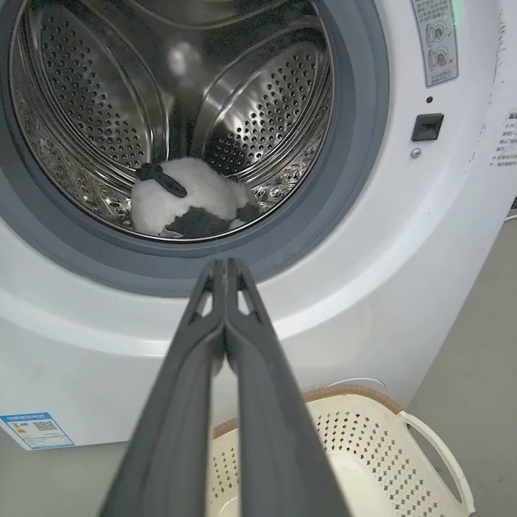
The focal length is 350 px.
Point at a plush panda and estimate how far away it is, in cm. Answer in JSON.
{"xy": [190, 203], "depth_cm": 45.3}
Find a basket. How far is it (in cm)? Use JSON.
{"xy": [391, 483], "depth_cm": 46.3}
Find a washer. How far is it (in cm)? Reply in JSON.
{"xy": [385, 180], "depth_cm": 31.5}
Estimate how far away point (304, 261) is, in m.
0.369
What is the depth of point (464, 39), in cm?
24.4
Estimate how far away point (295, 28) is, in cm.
58.3
